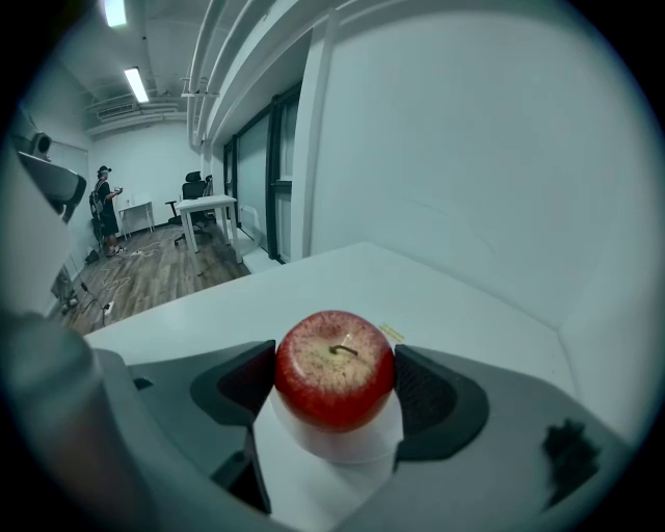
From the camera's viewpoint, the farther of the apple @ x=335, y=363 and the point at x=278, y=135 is the point at x=278, y=135.
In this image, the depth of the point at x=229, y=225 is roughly 110.7 inches.
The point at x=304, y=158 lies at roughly 22.7 inches from the camera.
